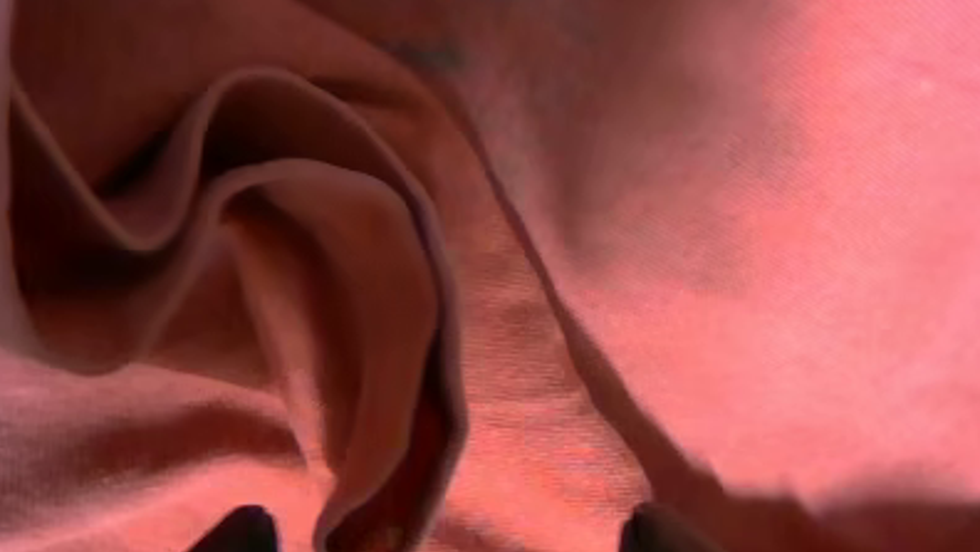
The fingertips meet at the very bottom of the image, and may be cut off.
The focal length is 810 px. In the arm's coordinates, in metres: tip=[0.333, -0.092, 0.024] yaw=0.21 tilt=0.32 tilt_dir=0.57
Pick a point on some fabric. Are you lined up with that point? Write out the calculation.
Fabric: pixel (216, 35)
Spot straight below the gripper: (431, 518)
Gap right in the picture: about -0.020 m
Gap up in the picture: about 0.058 m
Picture right, in the arm's axes = (cos(yaw), sin(yaw)) = (cos(0.21), sin(0.21)) = (0.978, 0.208)
Picture up, in the arm's axes = (-sin(yaw), cos(yaw)) = (-0.208, 0.978)
Move = gap right * picture right + gap up * picture up = -0.020 * (0.978, 0.208) + 0.058 * (-0.208, 0.978) = (-0.032, 0.053) m
New position = tip + move = (0.333, -0.092) + (-0.032, 0.053) = (0.301, -0.039) m
Length of the move = sqrt((-0.032)^2 + 0.053^2) = 0.062 m
Lined up (within 0.02 m)? 0.062 >= 0.02, so no
